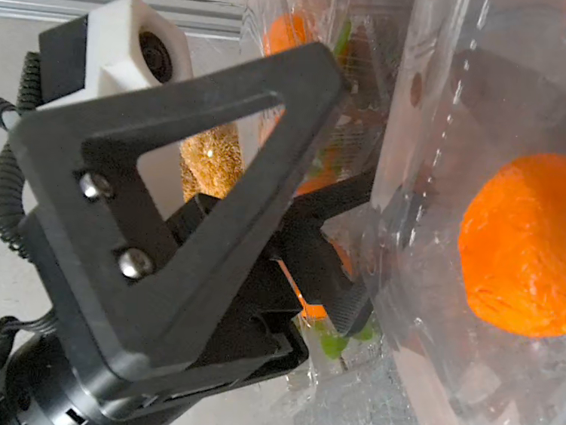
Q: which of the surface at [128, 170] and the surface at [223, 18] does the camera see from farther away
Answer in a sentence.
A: Seen from the camera, of the surface at [128, 170] and the surface at [223, 18] the further one is the surface at [223, 18].
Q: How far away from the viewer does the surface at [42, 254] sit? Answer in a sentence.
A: The photo places the surface at [42, 254] at a depth of 13.1 centimeters.
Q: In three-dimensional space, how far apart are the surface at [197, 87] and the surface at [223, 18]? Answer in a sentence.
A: The direct distance between the surface at [197, 87] and the surface at [223, 18] works out to 70.7 centimeters.
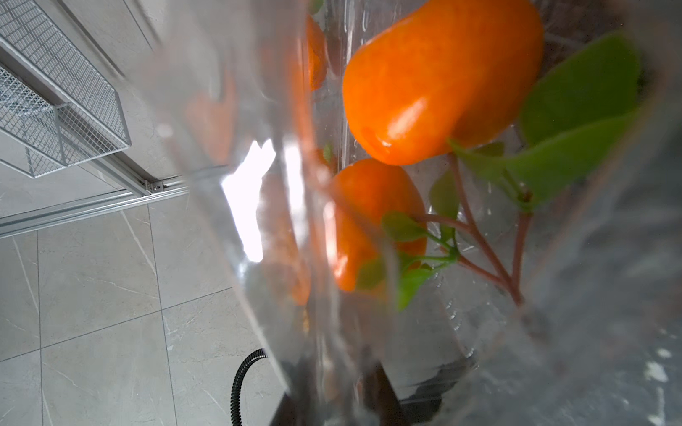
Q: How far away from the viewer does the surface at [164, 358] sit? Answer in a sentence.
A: The photo places the surface at [164, 358] at a depth of 66.4 centimeters.
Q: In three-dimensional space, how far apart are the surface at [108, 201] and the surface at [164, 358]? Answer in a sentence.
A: The direct distance between the surface at [108, 201] and the surface at [164, 358] works out to 39.1 centimeters.
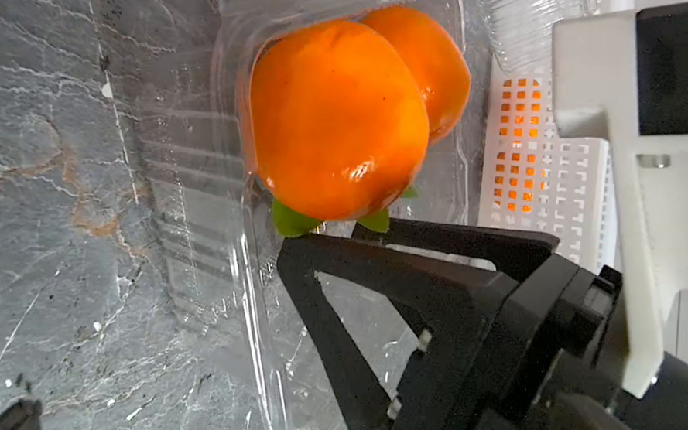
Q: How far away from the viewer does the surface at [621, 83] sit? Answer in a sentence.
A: The photo places the surface at [621, 83] at a depth of 14.0 centimeters.
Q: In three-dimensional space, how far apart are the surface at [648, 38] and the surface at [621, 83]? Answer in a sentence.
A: The direct distance between the surface at [648, 38] and the surface at [621, 83] works out to 1.2 centimeters.
